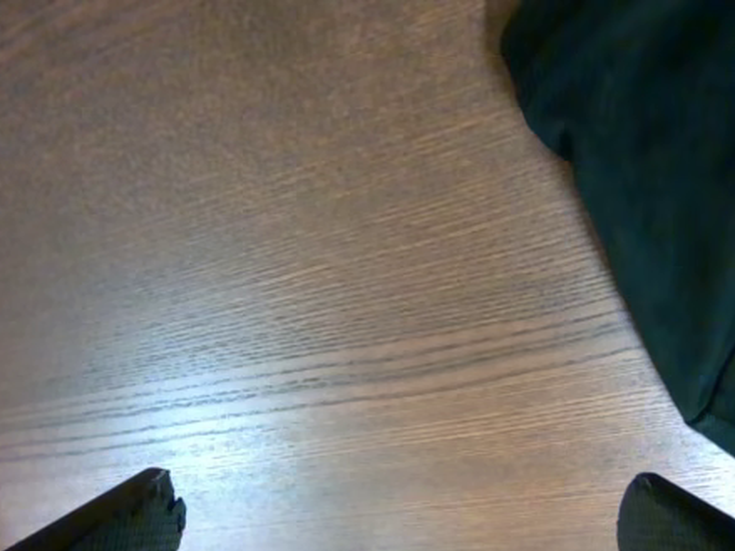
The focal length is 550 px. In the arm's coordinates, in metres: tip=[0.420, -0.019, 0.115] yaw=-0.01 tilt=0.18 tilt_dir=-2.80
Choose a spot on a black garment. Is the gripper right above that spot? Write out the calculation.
Black garment: at (725, 108)
Going straight down, the gripper lands at: (454, 241)
Offset right in the image ≈ 0.075 m
Offset up in the image ≈ 0.052 m
Image right, in the arm's axes = (cos(yaw), sin(yaw)) = (cos(-0.01), sin(-0.01)) = (1.000, -0.010)
Image up, in the arm's axes = (-sin(yaw), cos(yaw)) = (0.010, 1.000)
Move = offset right * image right + offset up * image up = 0.075 * (1.000, -0.010) + 0.052 * (0.010, 1.000) = (0.076, 0.051) m
New position = tip + move = (0.420, -0.019) + (0.076, 0.051) = (0.496, 0.032) m
Distance to move = sqrt(0.076^2 + 0.051^2) = 0.092 m
Lined up (within 0.02 m)? 0.092 >= 0.02, so no
